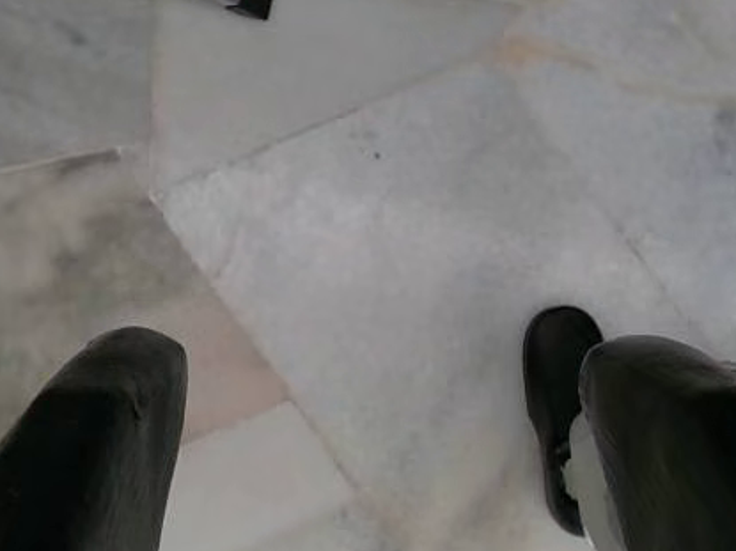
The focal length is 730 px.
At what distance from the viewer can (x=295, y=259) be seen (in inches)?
26.09

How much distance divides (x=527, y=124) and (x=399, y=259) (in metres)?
0.160

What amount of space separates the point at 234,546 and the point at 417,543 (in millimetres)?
173

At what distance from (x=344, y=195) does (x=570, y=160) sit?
0.197 m

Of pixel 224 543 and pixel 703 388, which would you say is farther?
pixel 224 543

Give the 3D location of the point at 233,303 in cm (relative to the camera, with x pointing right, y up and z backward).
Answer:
(-12.6, -2.7, -67.1)

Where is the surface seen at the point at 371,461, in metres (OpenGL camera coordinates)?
(0.003, -0.170, -0.651)

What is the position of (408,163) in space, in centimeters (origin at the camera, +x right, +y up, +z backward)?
(3.5, 9.8, -65.1)

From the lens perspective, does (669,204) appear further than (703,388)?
Yes

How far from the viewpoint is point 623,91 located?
0.631 m

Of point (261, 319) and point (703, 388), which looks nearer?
point (703, 388)

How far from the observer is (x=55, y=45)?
69.7 cm

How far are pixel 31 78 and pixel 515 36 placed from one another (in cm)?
45.8

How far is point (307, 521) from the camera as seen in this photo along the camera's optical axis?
0.659 meters

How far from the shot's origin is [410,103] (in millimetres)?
651

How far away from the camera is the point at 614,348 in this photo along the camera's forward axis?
4.02 inches

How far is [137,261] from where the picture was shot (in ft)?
2.245

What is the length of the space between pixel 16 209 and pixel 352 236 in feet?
1.104

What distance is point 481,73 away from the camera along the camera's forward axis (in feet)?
2.114

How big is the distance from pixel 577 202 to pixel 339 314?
9.00 inches

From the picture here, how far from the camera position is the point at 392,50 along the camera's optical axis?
25.71 inches
